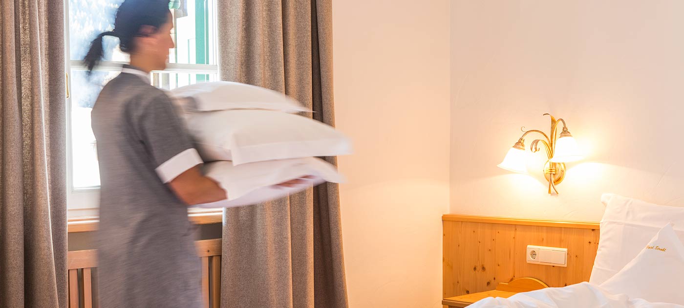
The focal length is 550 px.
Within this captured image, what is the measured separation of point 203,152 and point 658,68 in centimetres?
220

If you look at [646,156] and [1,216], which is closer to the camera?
[1,216]

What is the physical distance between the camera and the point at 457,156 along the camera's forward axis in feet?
10.4

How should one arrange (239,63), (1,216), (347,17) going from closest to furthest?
(1,216), (239,63), (347,17)

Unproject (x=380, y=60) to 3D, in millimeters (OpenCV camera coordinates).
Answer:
(206, -502, 2947)

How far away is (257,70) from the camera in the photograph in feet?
7.83

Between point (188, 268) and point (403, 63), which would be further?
point (403, 63)

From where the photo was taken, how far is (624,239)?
2330 millimetres

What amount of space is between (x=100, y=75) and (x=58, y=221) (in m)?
0.65

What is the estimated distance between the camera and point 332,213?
8.43ft

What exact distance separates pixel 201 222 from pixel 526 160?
166 cm

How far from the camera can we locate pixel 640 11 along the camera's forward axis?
8.29 feet

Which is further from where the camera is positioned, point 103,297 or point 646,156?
point 646,156

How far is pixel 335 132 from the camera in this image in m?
1.24

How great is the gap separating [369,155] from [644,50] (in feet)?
4.55

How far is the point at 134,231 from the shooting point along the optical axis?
1.05 metres

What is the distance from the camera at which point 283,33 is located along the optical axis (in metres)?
2.50

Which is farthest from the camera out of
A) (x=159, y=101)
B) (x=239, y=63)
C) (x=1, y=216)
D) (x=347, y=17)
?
(x=347, y=17)

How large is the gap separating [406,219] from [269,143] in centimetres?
201

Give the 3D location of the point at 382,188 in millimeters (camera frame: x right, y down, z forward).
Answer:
(217, 186, 2961)

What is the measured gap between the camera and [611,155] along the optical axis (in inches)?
103

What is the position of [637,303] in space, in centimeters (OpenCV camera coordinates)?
(98, 50, 182)

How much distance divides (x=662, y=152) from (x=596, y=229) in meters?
0.45
